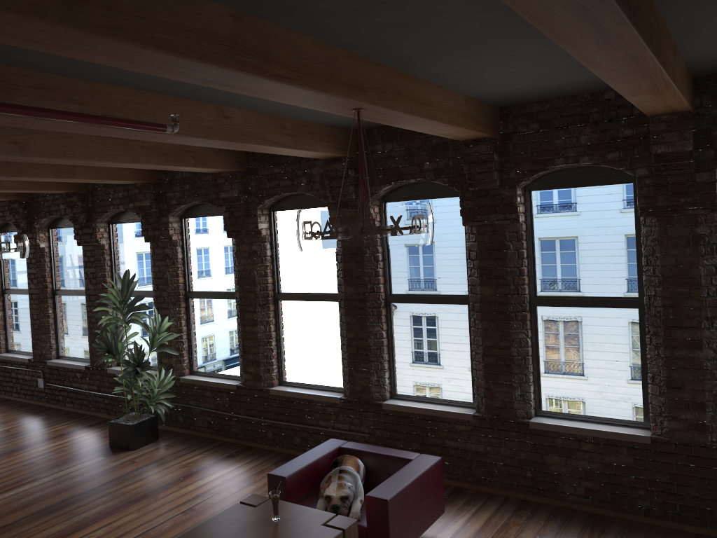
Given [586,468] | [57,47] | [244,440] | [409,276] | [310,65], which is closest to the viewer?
[57,47]

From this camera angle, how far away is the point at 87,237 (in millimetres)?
8557

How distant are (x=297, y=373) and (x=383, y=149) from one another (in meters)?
2.71

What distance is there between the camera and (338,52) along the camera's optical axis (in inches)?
129

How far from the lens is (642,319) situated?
4.95 m

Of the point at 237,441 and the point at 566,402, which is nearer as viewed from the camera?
the point at 566,402

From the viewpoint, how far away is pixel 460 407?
5.84m

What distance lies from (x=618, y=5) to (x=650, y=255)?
3190mm

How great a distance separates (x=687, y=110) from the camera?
171 inches

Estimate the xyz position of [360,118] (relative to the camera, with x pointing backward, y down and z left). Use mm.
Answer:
(-3921, -773, -15)

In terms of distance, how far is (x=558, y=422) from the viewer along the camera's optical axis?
207 inches

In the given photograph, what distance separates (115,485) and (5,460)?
1842mm

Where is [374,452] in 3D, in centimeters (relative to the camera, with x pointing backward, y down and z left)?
(-506, 173, -13)

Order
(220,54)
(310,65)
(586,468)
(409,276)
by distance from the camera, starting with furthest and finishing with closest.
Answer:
(409,276) > (586,468) > (310,65) > (220,54)

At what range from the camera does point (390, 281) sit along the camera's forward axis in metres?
6.24

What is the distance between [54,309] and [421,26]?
8.37 meters

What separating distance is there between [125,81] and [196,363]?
15.8ft

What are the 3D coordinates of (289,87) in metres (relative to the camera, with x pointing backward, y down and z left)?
(-2.98, -0.73, 0.33)

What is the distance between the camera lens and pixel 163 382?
24.8ft

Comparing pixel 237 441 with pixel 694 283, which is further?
pixel 237 441

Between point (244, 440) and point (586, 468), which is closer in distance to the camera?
point (586, 468)

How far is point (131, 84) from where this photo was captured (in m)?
3.81

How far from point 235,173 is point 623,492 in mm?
4770
